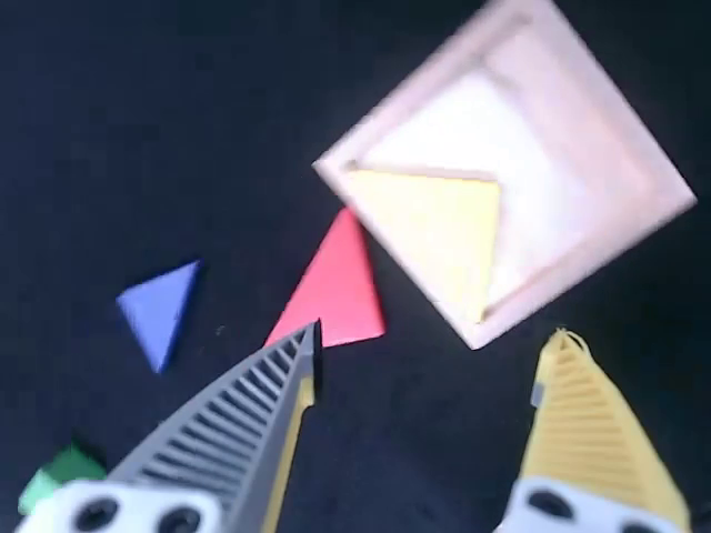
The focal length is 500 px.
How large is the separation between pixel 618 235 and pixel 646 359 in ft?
0.210

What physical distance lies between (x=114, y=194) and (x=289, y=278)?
0.101 m

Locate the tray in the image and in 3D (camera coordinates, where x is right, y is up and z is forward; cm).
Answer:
(622,150), at (12.6, 4.9, 23.0)

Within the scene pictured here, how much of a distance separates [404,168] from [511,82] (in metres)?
0.061

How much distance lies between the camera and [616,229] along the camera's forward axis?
23.6 cm

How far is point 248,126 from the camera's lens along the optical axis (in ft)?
0.810

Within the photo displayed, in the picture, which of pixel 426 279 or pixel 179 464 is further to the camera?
pixel 426 279

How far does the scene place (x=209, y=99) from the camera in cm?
24.7

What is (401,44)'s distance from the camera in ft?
0.756

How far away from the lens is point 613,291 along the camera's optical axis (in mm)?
243

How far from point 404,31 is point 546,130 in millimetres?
79

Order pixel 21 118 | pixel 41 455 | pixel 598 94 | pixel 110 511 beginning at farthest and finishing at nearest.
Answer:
pixel 41 455, pixel 21 118, pixel 598 94, pixel 110 511

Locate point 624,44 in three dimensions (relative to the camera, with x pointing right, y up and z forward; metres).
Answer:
(0.122, 0.093, 0.219)

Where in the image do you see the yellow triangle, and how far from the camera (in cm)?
(439, 228), 23.9 cm

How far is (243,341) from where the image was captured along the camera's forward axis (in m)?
0.272

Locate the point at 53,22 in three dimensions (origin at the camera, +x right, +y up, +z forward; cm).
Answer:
(-14.3, 11.7, 24.9)

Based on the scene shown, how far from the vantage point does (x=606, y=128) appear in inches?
9.03

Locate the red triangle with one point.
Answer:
(334, 294)

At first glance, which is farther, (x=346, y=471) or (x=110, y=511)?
(x=346, y=471)

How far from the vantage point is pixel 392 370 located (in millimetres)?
266
